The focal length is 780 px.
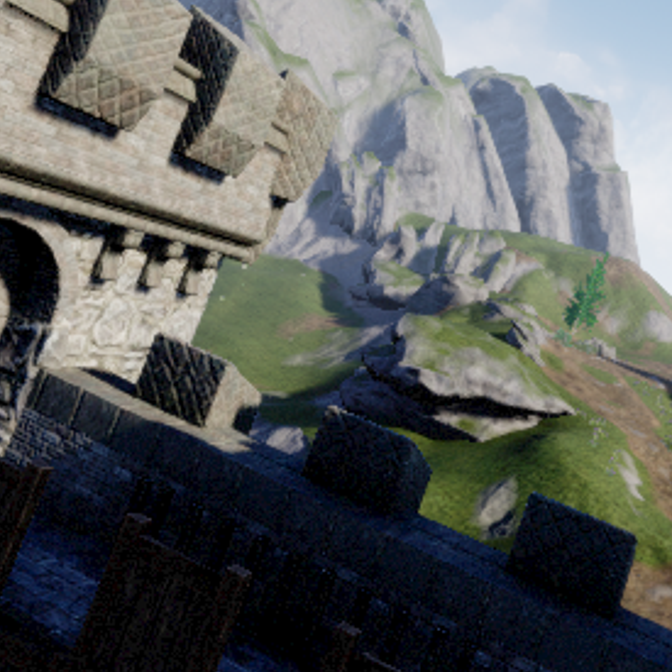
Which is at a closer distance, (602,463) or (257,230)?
(257,230)

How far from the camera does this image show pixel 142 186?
39.8ft

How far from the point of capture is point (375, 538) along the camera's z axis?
995 cm

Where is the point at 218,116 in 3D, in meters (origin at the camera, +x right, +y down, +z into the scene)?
(-1.70, -3.36, 12.03)

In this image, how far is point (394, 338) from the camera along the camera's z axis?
55176 mm

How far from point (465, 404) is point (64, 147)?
45.0 meters

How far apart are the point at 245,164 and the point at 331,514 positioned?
602 cm

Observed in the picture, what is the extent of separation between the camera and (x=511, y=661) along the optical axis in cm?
913

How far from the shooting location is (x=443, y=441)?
5289cm

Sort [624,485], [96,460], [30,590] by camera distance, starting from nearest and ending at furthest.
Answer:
[30,590], [96,460], [624,485]

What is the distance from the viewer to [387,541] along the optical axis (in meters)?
9.88

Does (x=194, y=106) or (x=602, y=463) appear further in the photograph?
(x=602, y=463)

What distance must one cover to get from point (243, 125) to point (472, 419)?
4323 centimetres

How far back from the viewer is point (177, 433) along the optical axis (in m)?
11.3

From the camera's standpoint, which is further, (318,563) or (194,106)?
(194,106)

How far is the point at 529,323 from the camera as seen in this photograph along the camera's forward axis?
70.8m

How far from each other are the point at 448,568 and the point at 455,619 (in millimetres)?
549

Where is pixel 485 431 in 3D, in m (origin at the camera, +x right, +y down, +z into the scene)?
(10.14, 6.19, 52.43)

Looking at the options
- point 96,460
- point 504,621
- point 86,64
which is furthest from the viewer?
point 96,460

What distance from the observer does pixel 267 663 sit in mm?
9937

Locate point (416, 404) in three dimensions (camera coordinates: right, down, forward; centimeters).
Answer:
(584, 448, 5464)

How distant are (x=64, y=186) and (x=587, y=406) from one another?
51.7m

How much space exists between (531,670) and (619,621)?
3.99ft
